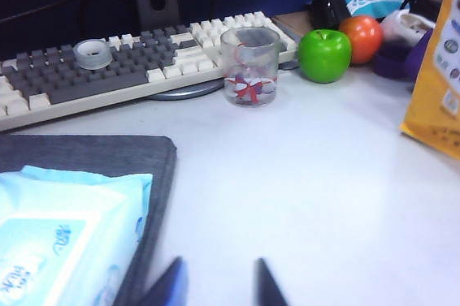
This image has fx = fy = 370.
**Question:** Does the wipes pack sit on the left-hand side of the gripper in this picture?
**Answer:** yes

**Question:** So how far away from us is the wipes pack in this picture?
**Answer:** 24.1 centimetres

